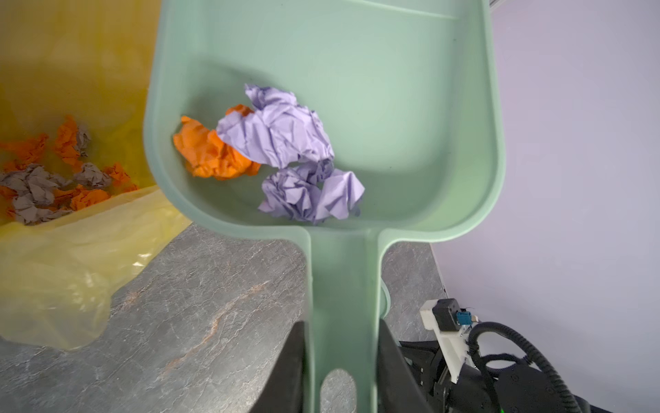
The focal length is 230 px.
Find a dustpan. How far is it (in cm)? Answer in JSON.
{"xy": [388, 65], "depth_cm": 12.7}
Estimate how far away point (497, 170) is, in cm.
9.7
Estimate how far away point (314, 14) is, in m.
0.120
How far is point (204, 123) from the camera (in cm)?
10.8
